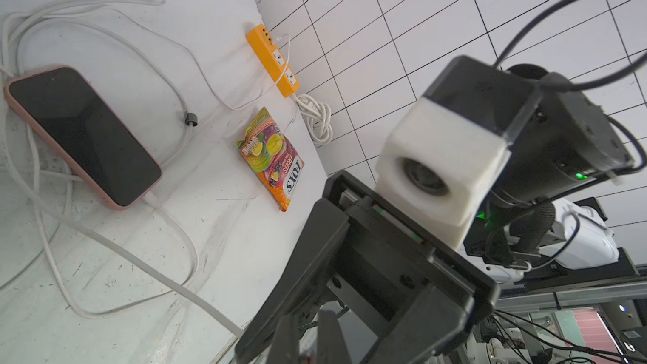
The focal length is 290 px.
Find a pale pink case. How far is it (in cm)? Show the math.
Position in the image: (83, 135)
Edge pixels: (60, 155), (108, 106)
Span in pixels = sqrt((108 - 60)^2 + (155 - 106)^2) = 69 px
Physical span: about 7.1 cm
Distance from the camera = focal length * physical span / span in pixels = 290 * 7.1 / 69 = 29.8 cm
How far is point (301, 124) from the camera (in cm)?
73.5
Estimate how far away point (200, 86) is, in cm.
48.0
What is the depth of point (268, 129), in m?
0.542
